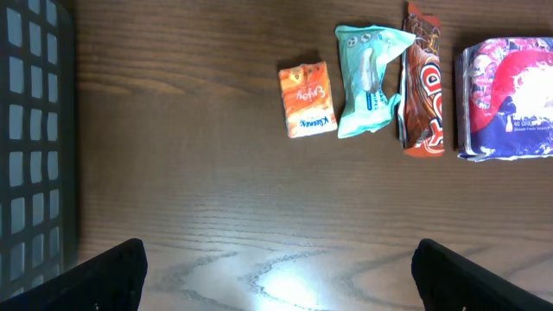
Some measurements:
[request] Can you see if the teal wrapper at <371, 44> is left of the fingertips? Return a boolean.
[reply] False
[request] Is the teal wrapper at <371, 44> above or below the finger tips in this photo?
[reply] Above
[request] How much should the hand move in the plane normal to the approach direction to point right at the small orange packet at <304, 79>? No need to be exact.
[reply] Right by 1 inch / up by 1 inch
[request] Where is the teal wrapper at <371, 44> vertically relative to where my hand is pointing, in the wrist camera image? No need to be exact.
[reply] Up by 2 inches
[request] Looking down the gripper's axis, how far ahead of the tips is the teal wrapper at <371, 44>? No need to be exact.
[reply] Approx. 9 inches
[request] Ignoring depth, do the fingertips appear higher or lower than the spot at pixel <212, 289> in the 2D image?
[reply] Higher
